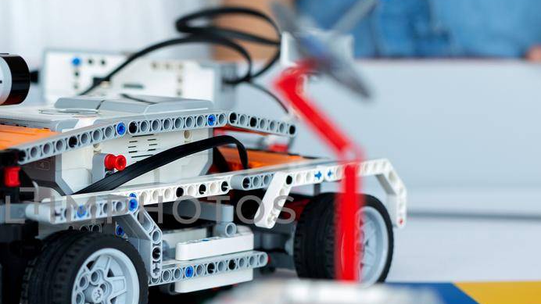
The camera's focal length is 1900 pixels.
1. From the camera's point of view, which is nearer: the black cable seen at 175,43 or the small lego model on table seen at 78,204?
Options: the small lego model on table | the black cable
the small lego model on table
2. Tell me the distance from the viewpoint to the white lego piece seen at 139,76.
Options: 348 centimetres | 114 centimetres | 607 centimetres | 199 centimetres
114 centimetres
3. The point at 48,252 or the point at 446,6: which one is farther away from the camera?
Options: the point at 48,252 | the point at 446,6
the point at 446,6
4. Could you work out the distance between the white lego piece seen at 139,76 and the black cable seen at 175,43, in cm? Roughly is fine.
4 centimetres
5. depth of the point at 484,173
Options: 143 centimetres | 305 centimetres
143 centimetres
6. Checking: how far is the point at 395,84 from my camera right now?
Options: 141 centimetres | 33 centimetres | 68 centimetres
141 centimetres
